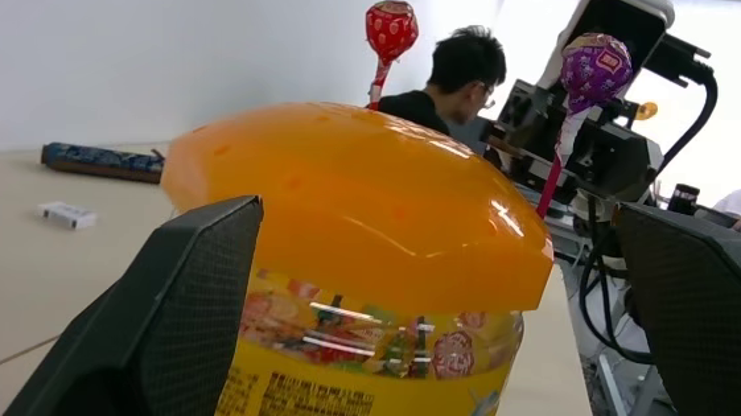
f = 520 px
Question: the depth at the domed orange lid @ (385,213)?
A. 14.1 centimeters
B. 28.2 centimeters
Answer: A. 14.1 centimeters

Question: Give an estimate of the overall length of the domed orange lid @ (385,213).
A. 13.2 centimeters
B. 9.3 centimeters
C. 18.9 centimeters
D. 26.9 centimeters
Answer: A. 13.2 centimeters

